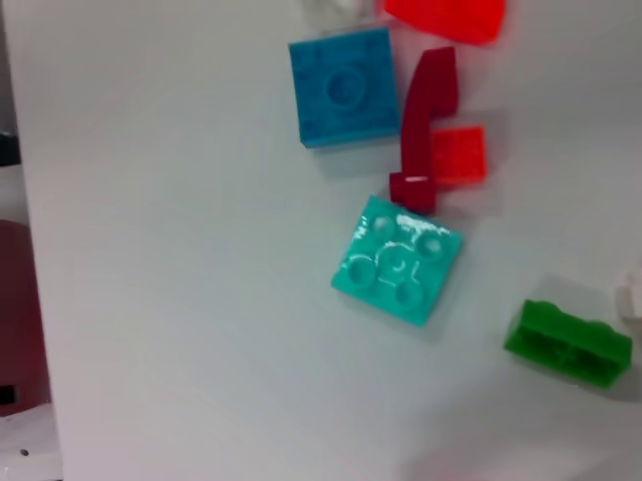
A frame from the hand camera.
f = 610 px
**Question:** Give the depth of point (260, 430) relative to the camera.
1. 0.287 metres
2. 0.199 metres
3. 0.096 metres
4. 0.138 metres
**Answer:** 2

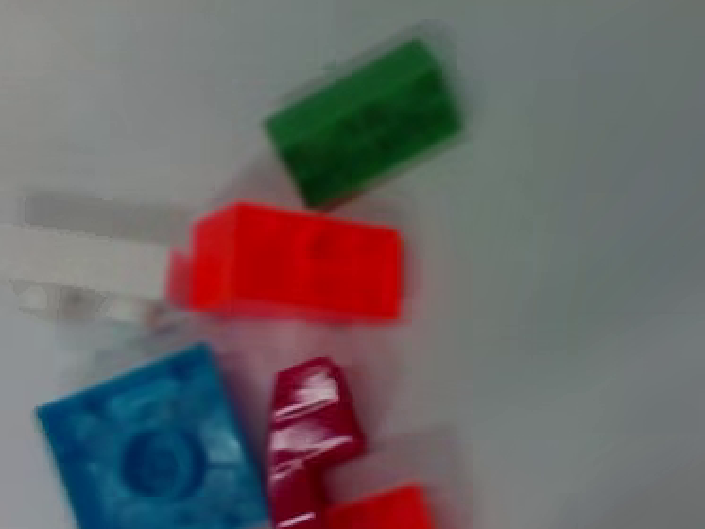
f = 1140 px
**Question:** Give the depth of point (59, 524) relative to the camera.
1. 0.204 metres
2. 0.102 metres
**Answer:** 1

